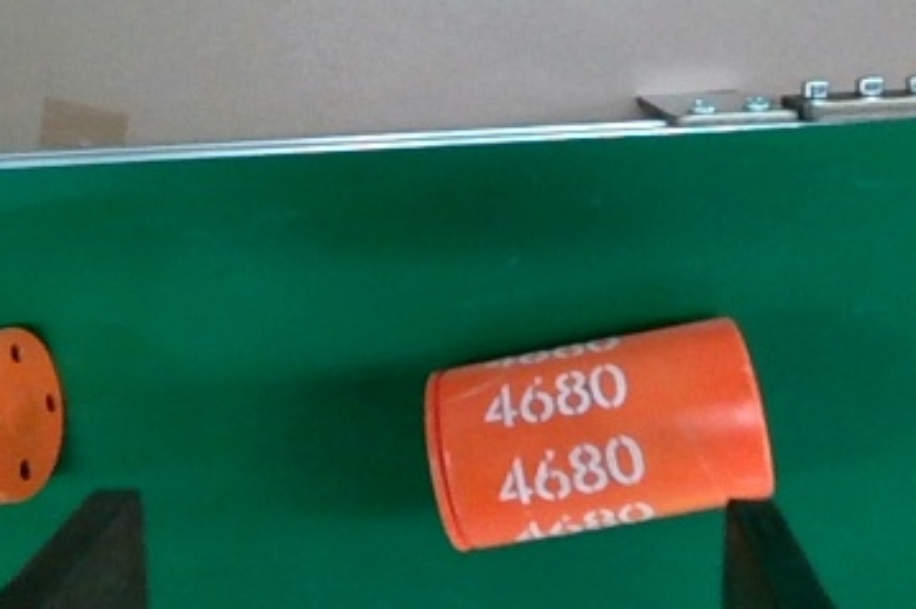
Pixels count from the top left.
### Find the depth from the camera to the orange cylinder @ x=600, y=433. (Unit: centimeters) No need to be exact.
24 centimeters

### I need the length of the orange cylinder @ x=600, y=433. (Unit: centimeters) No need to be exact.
8 centimeters

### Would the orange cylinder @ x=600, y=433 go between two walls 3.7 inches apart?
Yes

